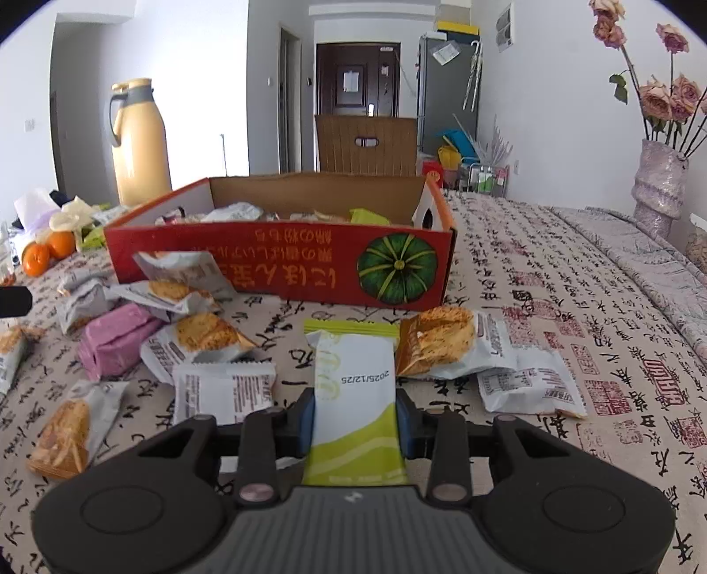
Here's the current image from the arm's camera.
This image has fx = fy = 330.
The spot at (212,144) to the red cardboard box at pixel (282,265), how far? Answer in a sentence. The spot at (212,144) and the red cardboard box at pixel (282,265) sit about 2.92 m from each other.
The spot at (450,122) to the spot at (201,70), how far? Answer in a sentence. The spot at (450,122) and the spot at (201,70) sit about 2.31 m from each other.
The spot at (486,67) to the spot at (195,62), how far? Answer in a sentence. The spot at (486,67) and the spot at (195,62) sit about 2.52 m from each other.
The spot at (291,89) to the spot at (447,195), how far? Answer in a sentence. The spot at (291,89) and the spot at (447,195) sit about 3.81 m from each other.
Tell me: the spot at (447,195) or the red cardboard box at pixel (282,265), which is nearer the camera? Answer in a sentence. Looking at the spot at (447,195) and the red cardboard box at pixel (282,265), the camera sits closer to the red cardboard box at pixel (282,265).
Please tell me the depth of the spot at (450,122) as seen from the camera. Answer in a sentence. The estimated depth of the spot at (450,122) from the camera is 2.54 m.
